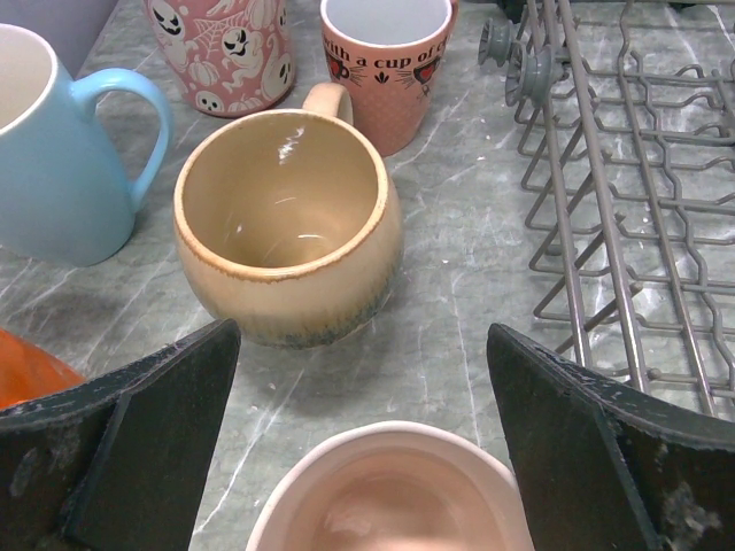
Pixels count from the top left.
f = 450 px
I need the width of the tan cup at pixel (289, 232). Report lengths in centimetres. 8.8 centimetres.
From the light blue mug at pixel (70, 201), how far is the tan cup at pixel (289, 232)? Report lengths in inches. 4.2 inches.
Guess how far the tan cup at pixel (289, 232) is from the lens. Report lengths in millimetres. 250 millimetres.
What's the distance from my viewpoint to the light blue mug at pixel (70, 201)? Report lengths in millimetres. 214 millimetres.
